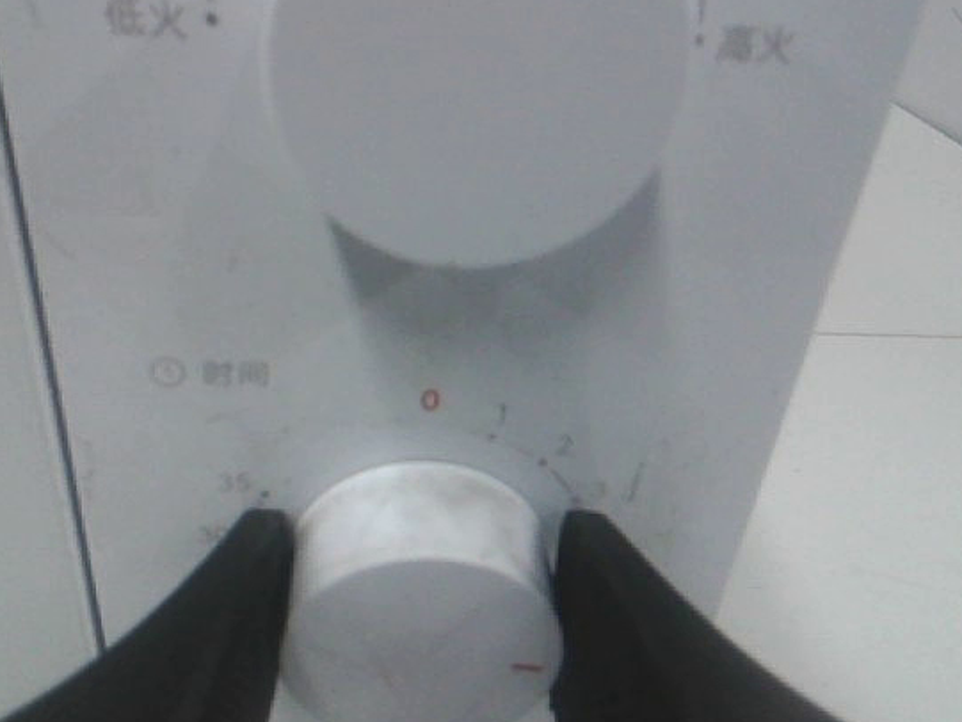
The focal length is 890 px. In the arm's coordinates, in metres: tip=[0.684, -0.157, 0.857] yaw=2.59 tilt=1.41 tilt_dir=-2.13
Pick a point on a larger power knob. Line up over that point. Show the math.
Larger power knob: pixel (473, 86)
Going straight down, the gripper lands at: (422, 574)
Error right in the picture: about -0.001 m
Error up in the picture: about -0.014 m (as if seen from straight overhead; perspective puts the point's pixel above the landing spot)
Picture right, in the arm's axes = (cos(yaw), sin(yaw)) = (cos(2.59), sin(2.59)) = (-0.852, 0.524)
Picture up, in the arm's axes = (-sin(yaw), cos(yaw)) = (-0.524, -0.852)
Move = error right * picture right + error up * picture up = -0.001 * (-0.852, 0.524) + (-0.014) * (-0.524, -0.852) = (0.008, 0.011) m
Target = tip + move = (0.684, -0.157) + (0.008, 0.011) = (0.692, -0.146) m
Distance to move = sqrt(0.008^2 + 0.011^2) = 0.014 m
Lined up to begin with (within 0.02 m)? 0.014 < 0.02, so yes
